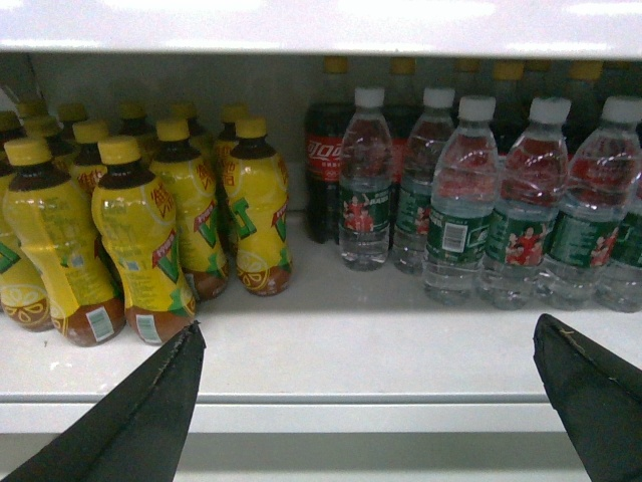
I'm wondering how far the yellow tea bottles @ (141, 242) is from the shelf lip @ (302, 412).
0.204 meters.

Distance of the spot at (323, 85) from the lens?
0.541 meters.

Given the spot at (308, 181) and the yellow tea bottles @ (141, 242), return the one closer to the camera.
The yellow tea bottles @ (141, 242).

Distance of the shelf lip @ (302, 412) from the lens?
0.356 meters.

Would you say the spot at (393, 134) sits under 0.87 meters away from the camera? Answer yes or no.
Yes.

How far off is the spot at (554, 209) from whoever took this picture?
0.389 meters.

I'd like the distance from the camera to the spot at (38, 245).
0.338 meters.

